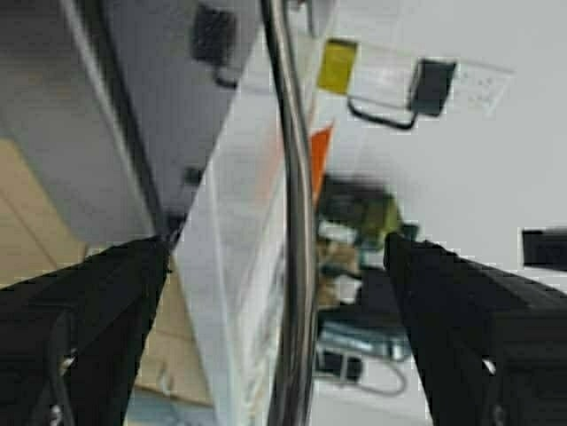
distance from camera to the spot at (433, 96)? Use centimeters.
85
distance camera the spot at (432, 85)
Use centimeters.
85
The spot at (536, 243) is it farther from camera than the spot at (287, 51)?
Yes.
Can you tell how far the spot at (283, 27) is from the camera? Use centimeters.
18
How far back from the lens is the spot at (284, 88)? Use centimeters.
18
